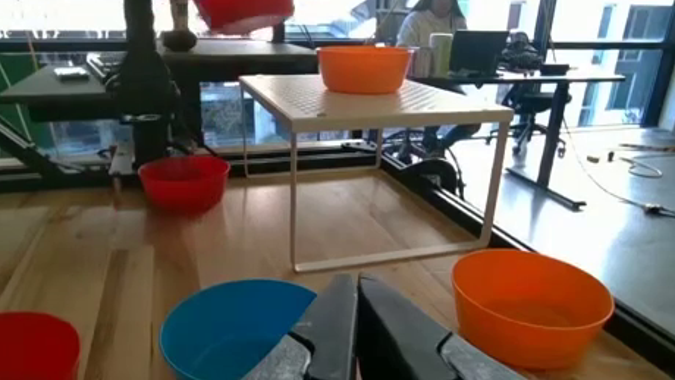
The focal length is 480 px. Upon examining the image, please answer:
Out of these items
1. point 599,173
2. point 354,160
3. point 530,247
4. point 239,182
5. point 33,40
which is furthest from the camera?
point 599,173

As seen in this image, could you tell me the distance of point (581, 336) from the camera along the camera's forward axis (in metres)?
0.33

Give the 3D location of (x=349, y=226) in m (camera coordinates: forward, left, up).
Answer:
(0.591, -0.015, -0.045)

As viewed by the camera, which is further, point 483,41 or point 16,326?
point 483,41

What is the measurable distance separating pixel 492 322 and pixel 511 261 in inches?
3.77

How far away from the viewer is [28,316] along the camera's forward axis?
31.7cm

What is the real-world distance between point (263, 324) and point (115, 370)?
0.11 m

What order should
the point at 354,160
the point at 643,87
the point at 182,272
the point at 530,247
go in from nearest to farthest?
the point at 182,272 → the point at 530,247 → the point at 354,160 → the point at 643,87

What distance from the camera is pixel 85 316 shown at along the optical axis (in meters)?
0.40

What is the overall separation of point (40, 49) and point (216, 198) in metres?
2.99

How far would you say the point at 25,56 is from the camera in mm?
2875

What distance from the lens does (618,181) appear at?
3218 millimetres

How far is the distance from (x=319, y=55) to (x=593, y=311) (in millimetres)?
383

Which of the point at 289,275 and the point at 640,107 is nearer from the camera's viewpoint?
the point at 289,275

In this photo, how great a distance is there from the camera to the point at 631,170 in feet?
11.27

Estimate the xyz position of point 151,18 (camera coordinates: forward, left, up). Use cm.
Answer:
(65.5, 25.0, 23.1)

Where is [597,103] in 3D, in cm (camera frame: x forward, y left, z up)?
(418.9, -216.7, 71.7)

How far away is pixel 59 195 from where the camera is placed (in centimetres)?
65.3

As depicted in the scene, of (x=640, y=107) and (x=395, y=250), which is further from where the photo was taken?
(x=640, y=107)

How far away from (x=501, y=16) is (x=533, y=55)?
93.0 centimetres

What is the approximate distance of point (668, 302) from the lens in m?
1.85

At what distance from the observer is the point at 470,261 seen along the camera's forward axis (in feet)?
1.36

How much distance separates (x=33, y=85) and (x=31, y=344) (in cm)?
96.8
